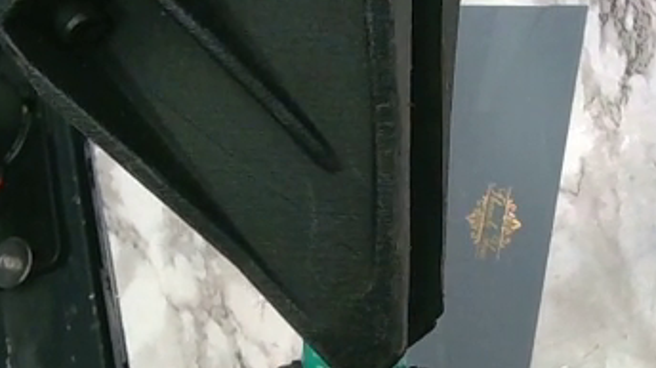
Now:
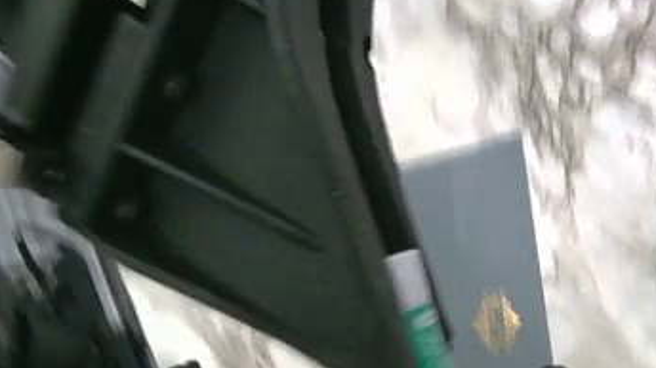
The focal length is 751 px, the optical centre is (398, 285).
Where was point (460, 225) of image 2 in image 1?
[484, 98]
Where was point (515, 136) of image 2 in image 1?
[580, 12]
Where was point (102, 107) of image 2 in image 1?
moved
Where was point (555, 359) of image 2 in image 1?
[545, 284]
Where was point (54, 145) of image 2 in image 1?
moved
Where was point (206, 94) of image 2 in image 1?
moved
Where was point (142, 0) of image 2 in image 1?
out of view
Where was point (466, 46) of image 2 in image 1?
out of view
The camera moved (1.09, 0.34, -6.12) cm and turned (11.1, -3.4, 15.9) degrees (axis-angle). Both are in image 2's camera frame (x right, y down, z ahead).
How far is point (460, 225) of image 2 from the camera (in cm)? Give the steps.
Match in image 1: (484, 98)
Lens distortion: small
Without the rotation = (484, 98) rotated by (-11.1, 3.4, -15.9) degrees = (492, 223)
Disparity in x = 492 - 460 = 32 px
Pixels from centre = 492 - 398 = 94 px
Depth = (focal length * move right - pixels from centre * move ahead) / disparity = (751 * 1.09 - 94 * (-6.12)) / 32 = (818.59 - (-575.28)) / 32 = 1393.87 / 32 = 43.6 cm
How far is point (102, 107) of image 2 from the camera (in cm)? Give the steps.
Match in image 1: it moved, so can't triangulate
Estimated depth ≈ 15.4 cm
